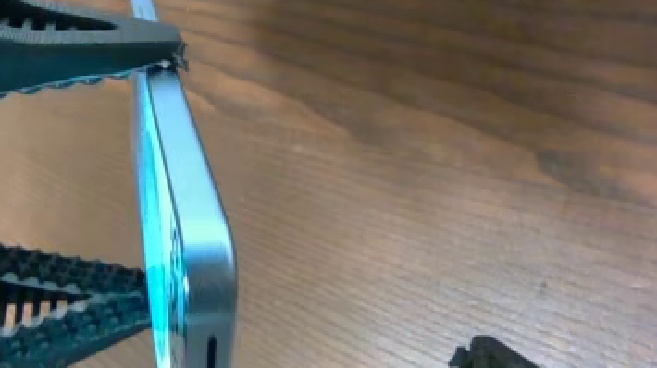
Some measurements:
**Question:** The surface at (271, 63) — depth?
A. 46.6 inches
B. 12.1 inches
C. 23.7 inches
**Answer:** B

**Question:** Let me know the depth of the surface at (335, 152).
A. 11.0 inches
B. 49.0 inches
C. 23.2 inches
**Answer:** A

**Question:** Give me the depth of the surface at (115, 259).
A. 7.1 inches
B. 13.8 inches
**Answer:** B

